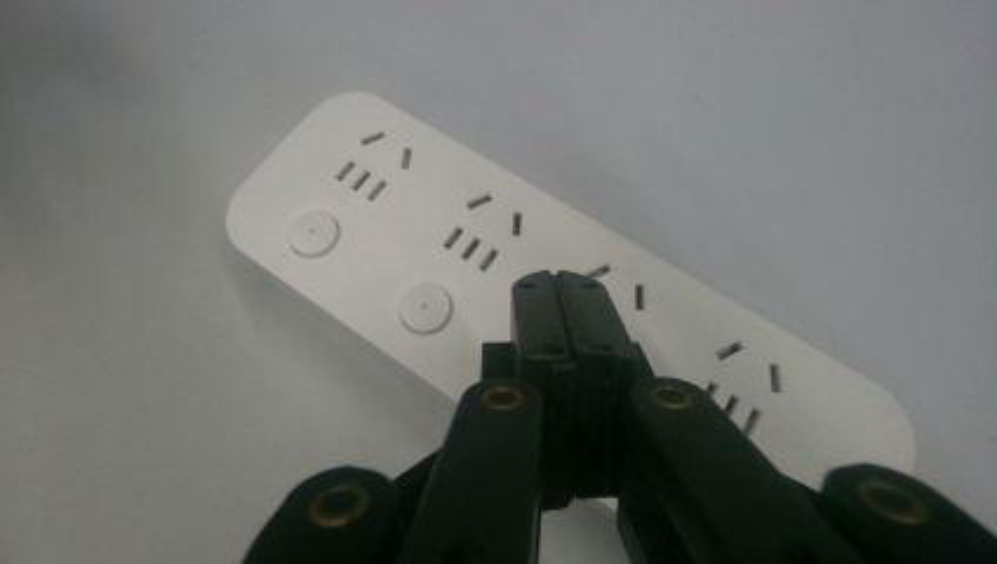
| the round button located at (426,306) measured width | 1.4cm |
